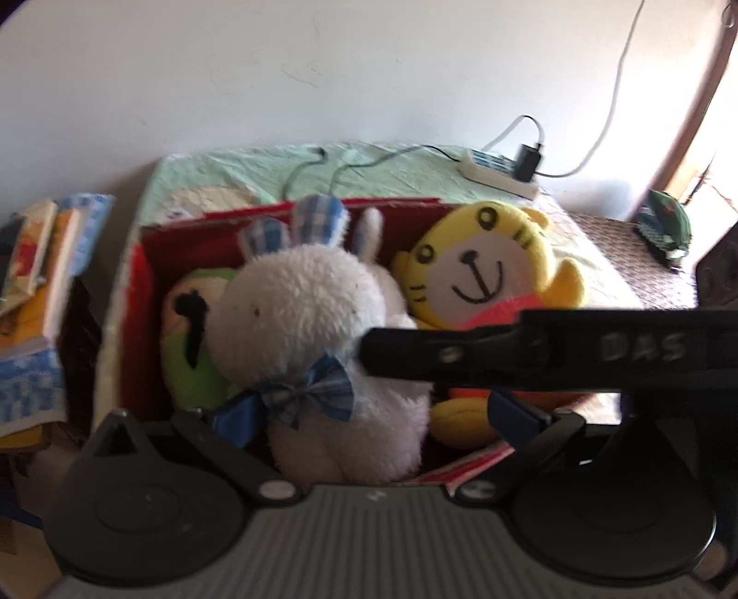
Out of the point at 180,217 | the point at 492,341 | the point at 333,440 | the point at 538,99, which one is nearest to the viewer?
the point at 492,341

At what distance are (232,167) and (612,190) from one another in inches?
48.98

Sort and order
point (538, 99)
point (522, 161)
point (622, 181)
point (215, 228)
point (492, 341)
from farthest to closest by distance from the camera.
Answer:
point (622, 181) > point (538, 99) > point (522, 161) > point (215, 228) > point (492, 341)

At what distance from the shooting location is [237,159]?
0.506 meters

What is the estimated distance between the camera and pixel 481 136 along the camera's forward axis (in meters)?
0.704

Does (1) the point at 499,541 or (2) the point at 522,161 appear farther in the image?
(2) the point at 522,161

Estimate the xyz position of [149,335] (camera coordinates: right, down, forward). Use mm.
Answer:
(-142, 18, 177)

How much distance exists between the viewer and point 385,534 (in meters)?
0.048

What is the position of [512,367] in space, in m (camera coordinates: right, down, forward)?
(0.033, 0.016, 0.081)

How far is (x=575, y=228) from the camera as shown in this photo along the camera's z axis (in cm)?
59.9

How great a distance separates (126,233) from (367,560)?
0.752 m

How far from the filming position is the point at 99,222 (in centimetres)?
38.5

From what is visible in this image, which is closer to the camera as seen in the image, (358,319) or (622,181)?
(358,319)

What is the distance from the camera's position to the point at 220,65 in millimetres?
409

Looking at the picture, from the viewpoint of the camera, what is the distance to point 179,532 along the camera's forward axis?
4.1 centimetres

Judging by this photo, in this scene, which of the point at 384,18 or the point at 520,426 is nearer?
the point at 520,426

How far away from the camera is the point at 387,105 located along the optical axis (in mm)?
579

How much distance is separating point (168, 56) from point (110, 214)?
327 mm

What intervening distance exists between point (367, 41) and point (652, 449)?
643 mm

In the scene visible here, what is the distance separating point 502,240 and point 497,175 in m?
0.450

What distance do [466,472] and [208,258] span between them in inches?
8.30

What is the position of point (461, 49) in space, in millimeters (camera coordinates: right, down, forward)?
(157, -500, 517)

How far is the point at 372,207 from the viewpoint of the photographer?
0.249 meters
